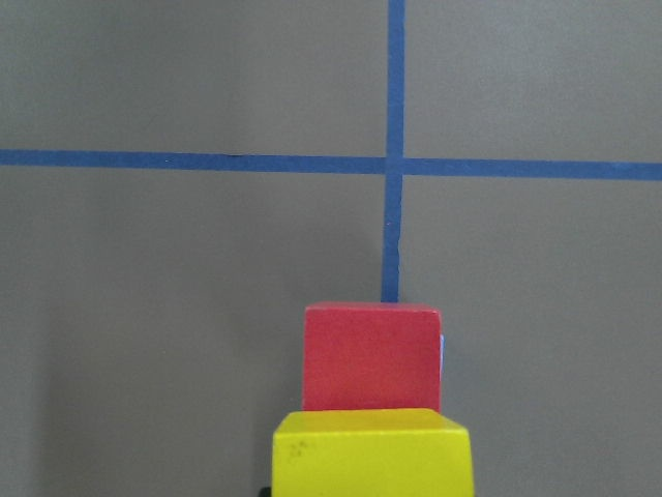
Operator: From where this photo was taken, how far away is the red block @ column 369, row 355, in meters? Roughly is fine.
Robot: About 0.18 m.
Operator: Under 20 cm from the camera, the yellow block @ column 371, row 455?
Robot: Yes
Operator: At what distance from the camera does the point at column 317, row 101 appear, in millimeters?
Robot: Estimated at 285 mm.
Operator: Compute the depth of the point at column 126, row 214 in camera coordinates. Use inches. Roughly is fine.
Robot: I'd estimate 11 in.
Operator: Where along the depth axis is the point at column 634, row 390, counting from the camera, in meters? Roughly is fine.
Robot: 0.26 m or so.
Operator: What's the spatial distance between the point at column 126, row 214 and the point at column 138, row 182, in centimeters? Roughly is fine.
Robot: Roughly 2 cm.
